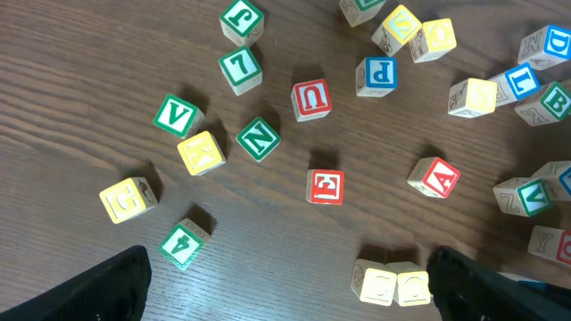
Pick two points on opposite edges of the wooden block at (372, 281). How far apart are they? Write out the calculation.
Actual size ≈ 3.8 cm
Edges: (352, 278), (394, 286)
Size in pixels = √((394 - 352)² + (286 - 278)²) = 43 px
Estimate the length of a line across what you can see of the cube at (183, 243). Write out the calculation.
Actual size ≈ 2.9 cm
Edges: (170, 233), (197, 254)
Size in pixels = √((197 - 170)² + (254 - 233)²) = 34 px
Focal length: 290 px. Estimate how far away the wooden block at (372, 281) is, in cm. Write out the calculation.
Depth = focal length × actual size / size in pixels = 290 × 3.8 / 43 = 25.6 cm
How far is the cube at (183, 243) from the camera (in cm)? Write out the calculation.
Depth = focal length × actual size / size in pixels = 290 × 2.9 / 34 = 24.7 cm
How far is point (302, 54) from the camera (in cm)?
29.5
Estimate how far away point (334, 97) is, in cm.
29.5
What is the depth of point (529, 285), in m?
0.26
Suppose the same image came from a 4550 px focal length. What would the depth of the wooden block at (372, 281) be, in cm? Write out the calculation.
Depth = focal length × actual size / size in pixels = 4550 × 3.8 / 43 = 402.1 cm
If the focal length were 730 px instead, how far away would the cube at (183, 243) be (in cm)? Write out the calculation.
Depth = focal length × actual size / size in pixels = 730 × 2.9 / 34 = 62.3 cm
